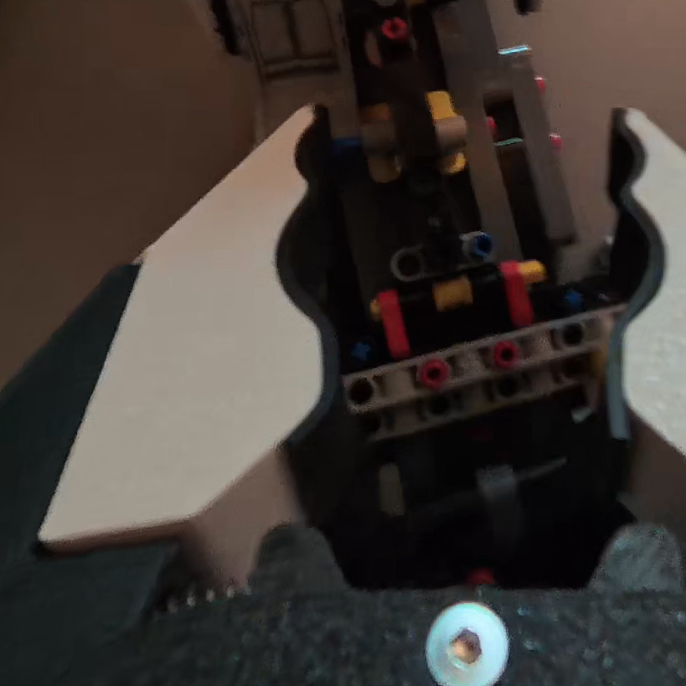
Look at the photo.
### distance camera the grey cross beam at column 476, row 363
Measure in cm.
Approx. 14.9 centimetres.

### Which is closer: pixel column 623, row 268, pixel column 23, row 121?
Pixel column 623, row 268.

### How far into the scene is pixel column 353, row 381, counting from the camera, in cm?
Approx. 14.9 centimetres.

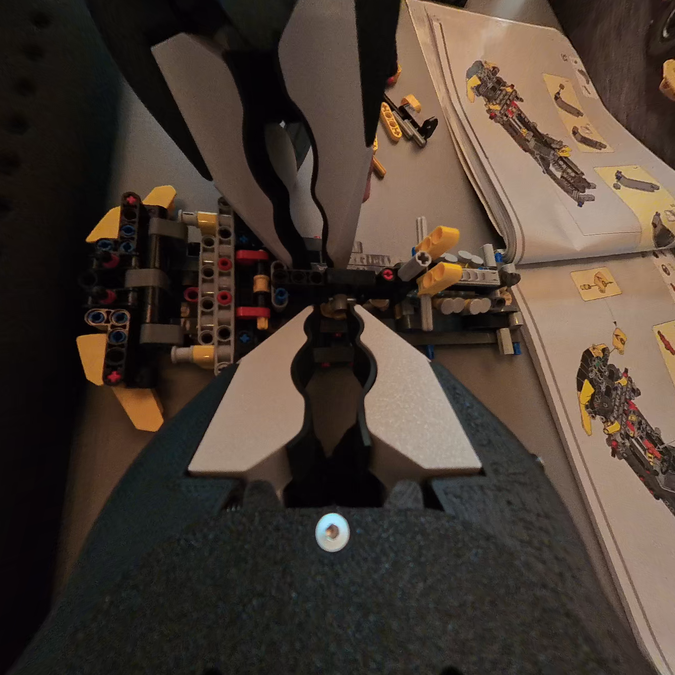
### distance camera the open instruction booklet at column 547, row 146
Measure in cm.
Approx. 24.4 centimetres.

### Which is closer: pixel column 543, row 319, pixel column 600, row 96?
Pixel column 543, row 319.

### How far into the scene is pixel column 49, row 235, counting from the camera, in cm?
Approx. 12.4 centimetres.

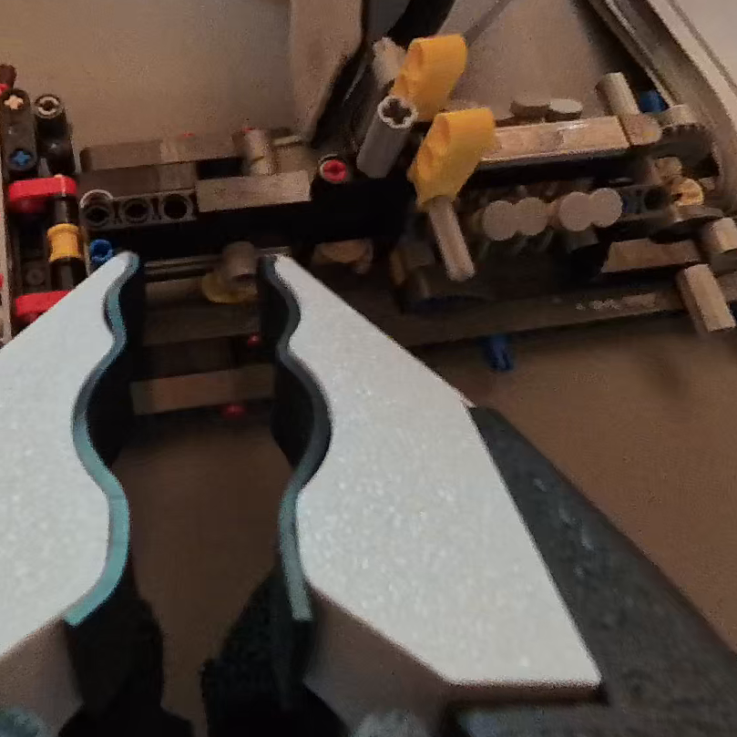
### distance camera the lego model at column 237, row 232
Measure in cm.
Approx. 15.7 centimetres.

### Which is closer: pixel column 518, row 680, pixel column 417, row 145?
Pixel column 518, row 680.

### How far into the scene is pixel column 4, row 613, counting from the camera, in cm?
Approx. 6.4 centimetres.

